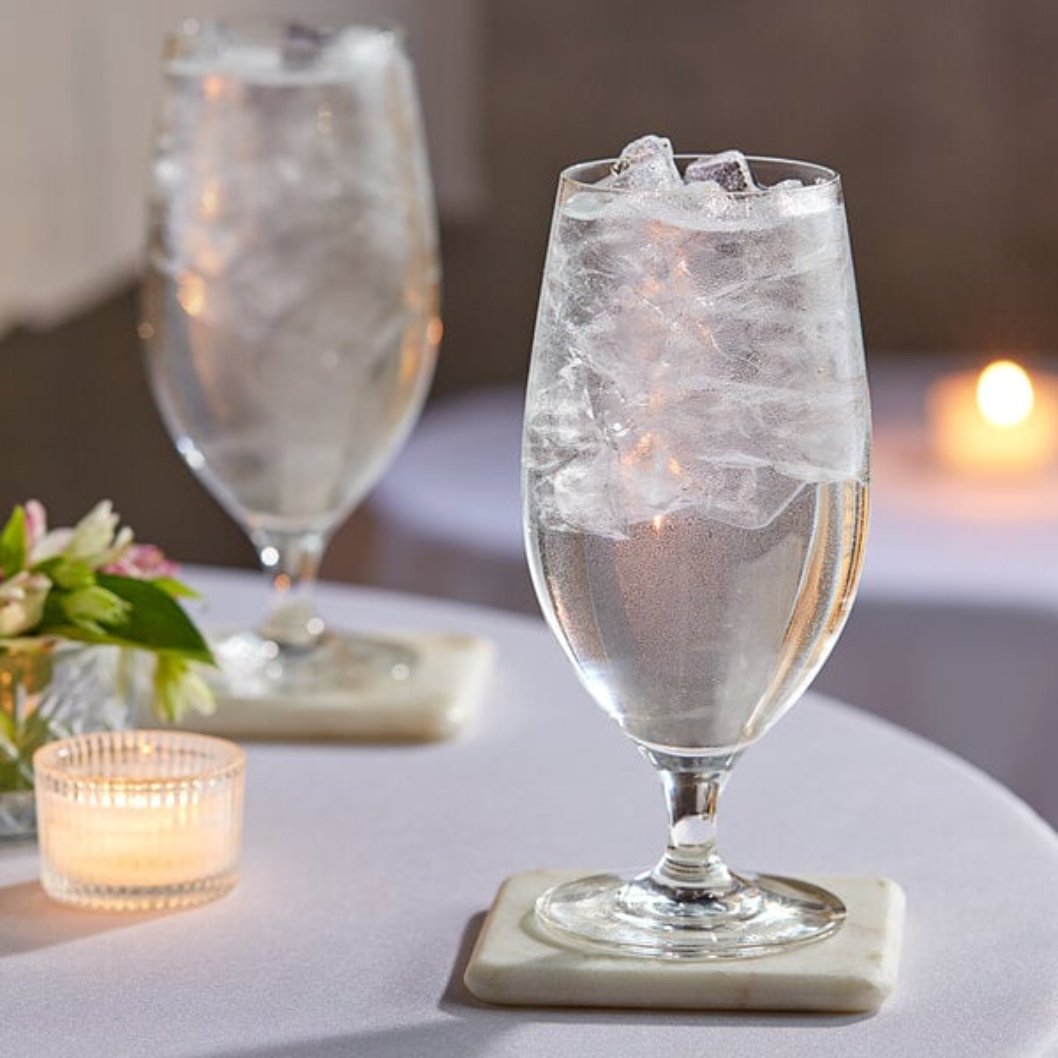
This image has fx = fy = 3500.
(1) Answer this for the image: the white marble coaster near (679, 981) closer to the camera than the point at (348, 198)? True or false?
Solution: True.
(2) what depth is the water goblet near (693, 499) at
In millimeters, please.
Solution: Roughly 790 mm from the viewpoint.
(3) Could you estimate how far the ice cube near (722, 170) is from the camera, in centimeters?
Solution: About 79.0 cm from the camera.
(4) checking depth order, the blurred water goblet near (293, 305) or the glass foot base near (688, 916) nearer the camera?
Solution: The glass foot base, I think.
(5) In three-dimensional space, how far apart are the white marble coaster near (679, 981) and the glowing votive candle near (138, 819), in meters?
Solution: approx 0.155 m
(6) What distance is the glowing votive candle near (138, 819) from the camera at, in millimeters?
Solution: Close to 868 mm.
